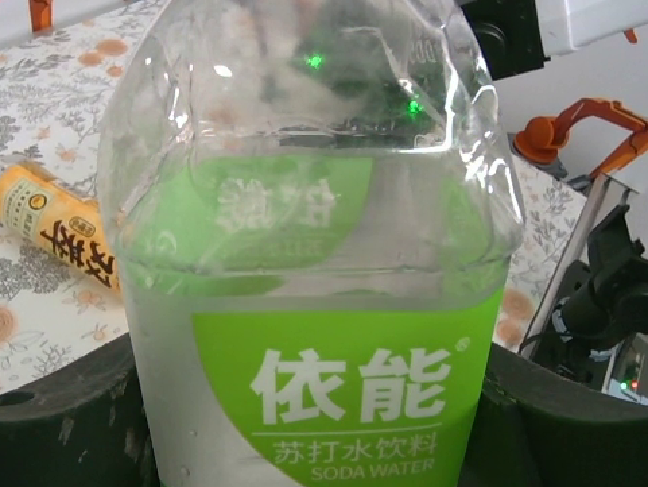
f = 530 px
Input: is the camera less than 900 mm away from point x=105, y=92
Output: Yes.
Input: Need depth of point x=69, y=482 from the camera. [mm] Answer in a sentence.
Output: Point x=69, y=482 appears at a camera distance of 61 mm.
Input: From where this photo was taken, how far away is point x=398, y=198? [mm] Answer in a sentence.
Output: The camera sees point x=398, y=198 at a depth of 66 mm.
